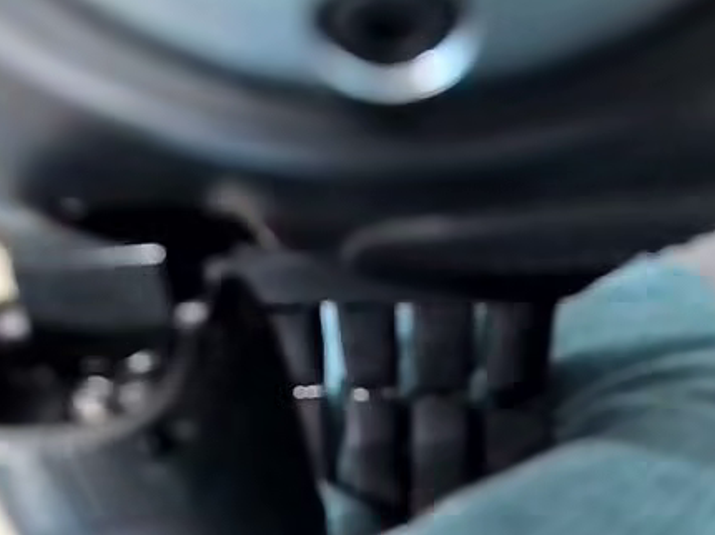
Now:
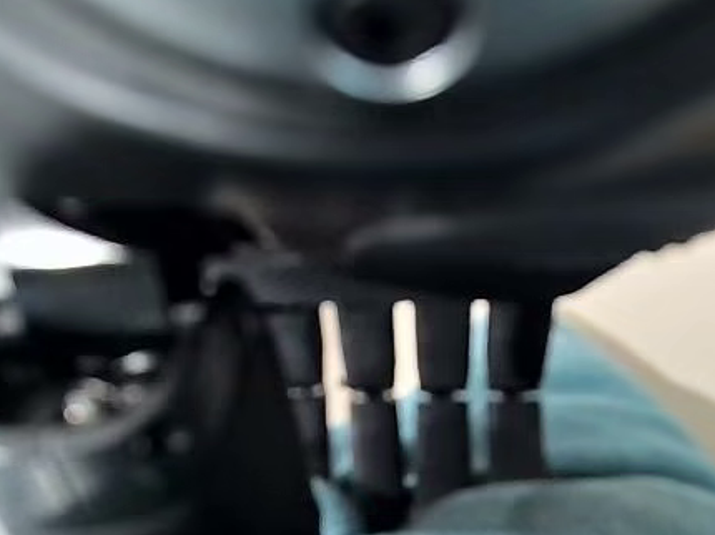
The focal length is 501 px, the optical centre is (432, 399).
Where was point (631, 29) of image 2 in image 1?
on the gripper
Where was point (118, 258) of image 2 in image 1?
moved
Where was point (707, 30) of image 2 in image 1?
on the gripper
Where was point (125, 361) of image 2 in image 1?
moved
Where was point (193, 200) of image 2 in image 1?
on the gripper
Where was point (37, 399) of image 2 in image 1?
on the gripper
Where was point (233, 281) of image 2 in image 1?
on the gripper
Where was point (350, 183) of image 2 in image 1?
on the gripper
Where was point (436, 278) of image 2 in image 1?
on the gripper
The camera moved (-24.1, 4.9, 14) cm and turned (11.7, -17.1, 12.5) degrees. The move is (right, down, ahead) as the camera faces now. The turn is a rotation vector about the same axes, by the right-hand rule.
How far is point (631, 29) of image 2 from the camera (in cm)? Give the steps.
Same point in image 1: it moves with the camera, so can't triangulate
Depth ≈ 4.3 cm
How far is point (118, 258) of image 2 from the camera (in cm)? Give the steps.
Same point in image 1: it moved, so can't triangulate
Depth ≈ 6.1 cm
